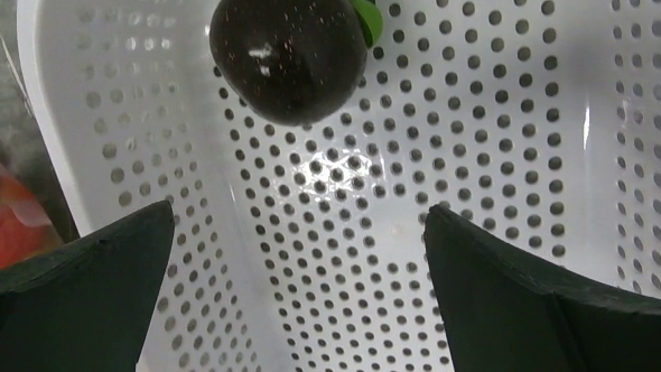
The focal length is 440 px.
Q: hmm, the white perforated basket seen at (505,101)... left of my hand or right?
(a) left (b) right
A: b
Q: How far forward must the end effector still travel before its fingertips draw level with the white perforated basket?
(a) 5 centimeters (b) 11 centimeters (c) 7 centimeters
A: c
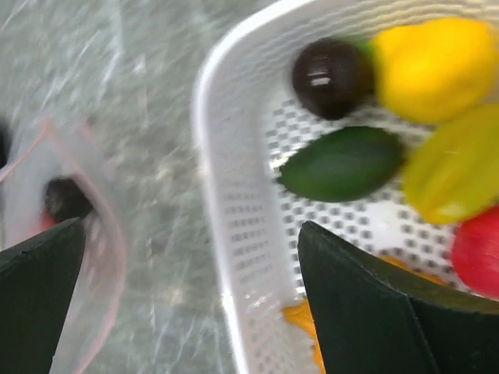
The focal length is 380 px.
Q: hmm, the white basket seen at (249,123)... left of my hand or right?
(a) left (b) right
A: b
Q: How far forward must the end effector still travel before its fingertips draw level with the red tomato seen at (474,254)? A rough figure will do.
A: 4 centimeters
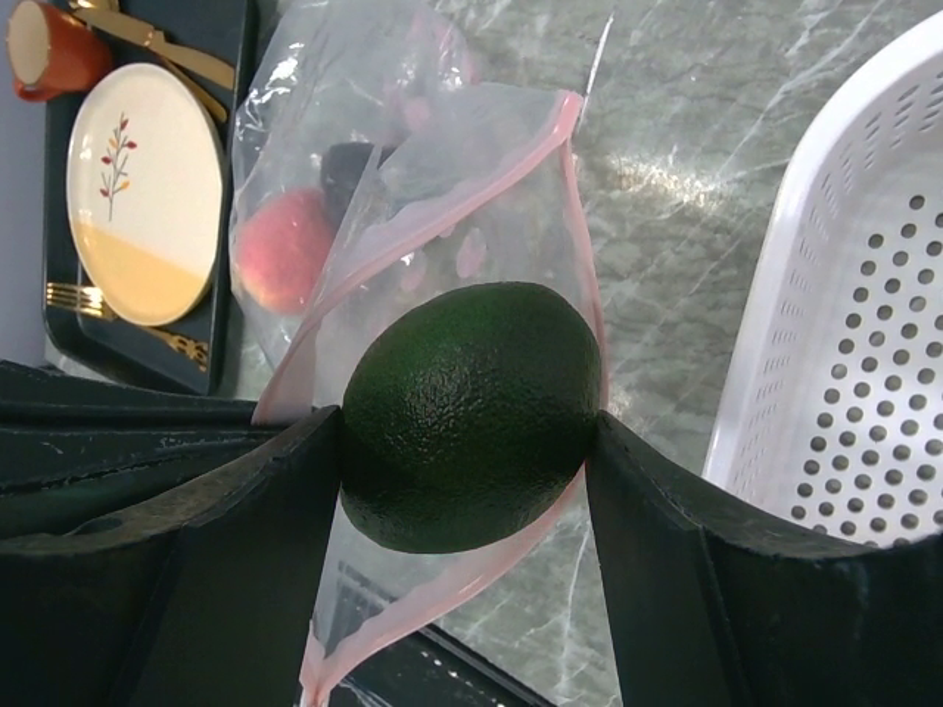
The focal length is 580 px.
Q: hmm, the white basket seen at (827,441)... left of my hand or right?
(a) left (b) right
A: b
Q: How far forward must the end effector still travel before its fingertips draw level with the white basket?
(a) 6 centimeters (b) 10 centimeters
A: a
